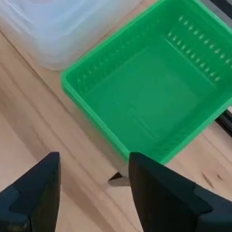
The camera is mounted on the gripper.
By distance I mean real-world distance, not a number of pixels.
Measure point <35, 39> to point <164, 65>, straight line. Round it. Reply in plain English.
14 centimeters
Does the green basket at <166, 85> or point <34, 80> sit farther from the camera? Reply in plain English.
Point <34, 80> is farther.
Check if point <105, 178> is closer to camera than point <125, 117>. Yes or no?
no
